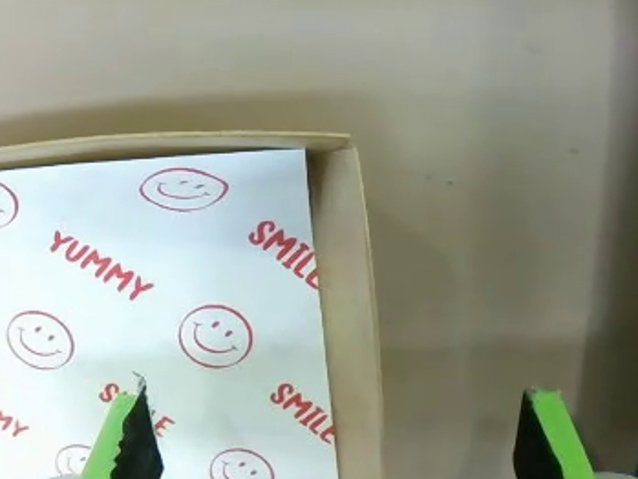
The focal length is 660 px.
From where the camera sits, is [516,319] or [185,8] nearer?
[185,8]

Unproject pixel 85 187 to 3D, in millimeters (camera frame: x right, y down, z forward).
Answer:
(-48, -10, 129)

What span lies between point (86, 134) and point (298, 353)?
73 millimetres

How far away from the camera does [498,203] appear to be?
0.487ft

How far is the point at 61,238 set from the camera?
140 mm

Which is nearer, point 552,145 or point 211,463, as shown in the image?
point 552,145

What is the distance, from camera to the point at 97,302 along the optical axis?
0.507ft

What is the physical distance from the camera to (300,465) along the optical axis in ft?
0.574

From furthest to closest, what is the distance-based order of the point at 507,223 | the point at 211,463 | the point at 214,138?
the point at 211,463
the point at 507,223
the point at 214,138

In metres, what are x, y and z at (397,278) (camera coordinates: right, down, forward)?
(0.018, 0.009, 0.155)

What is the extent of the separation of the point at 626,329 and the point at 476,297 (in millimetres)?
43

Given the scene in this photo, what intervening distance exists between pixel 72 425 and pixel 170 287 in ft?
0.182

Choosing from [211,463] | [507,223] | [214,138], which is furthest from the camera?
[211,463]

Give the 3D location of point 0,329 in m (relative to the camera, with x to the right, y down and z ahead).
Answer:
(-0.079, 0.023, 0.151)

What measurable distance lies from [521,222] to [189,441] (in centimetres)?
10.4

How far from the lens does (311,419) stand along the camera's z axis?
169mm

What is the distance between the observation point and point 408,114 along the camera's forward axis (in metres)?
0.142

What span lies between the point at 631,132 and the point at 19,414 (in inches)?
6.83

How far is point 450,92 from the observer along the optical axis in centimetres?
14.0

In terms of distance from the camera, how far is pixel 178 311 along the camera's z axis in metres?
0.158

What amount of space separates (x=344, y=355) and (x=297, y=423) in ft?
0.078

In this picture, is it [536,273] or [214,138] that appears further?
[536,273]

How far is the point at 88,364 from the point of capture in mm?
164
